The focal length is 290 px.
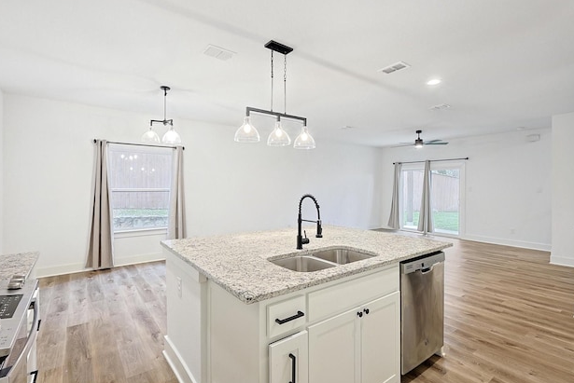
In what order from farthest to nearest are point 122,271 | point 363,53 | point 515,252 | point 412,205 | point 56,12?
point 412,205, point 515,252, point 122,271, point 363,53, point 56,12

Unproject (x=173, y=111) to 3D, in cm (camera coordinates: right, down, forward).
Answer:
(-195, -137, 493)

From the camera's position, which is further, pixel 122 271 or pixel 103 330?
pixel 122 271

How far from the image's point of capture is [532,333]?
2.78 meters

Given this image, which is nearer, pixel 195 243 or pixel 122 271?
pixel 195 243

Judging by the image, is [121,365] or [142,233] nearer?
[121,365]

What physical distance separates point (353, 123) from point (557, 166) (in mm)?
3628

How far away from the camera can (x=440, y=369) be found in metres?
2.26

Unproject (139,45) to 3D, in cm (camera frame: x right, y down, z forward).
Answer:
(-131, -130, 255)

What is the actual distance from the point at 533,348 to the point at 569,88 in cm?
325

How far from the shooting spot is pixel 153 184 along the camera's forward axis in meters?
5.44

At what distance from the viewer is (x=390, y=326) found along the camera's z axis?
1.97 metres

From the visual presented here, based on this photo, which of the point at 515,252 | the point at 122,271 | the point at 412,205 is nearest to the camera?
the point at 122,271

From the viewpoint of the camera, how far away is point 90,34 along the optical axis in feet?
7.74

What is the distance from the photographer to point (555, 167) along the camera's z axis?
202 inches

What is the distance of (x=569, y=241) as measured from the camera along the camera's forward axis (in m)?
5.02

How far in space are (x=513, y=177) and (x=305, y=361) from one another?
23.8ft

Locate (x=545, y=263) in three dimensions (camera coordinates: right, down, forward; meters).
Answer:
(4.61, 1.28, 5.18)

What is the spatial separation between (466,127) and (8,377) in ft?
23.5

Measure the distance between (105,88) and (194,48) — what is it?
1.90 meters

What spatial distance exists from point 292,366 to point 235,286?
49 centimetres

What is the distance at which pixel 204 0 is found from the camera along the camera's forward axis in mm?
1934

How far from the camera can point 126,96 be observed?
4074 mm
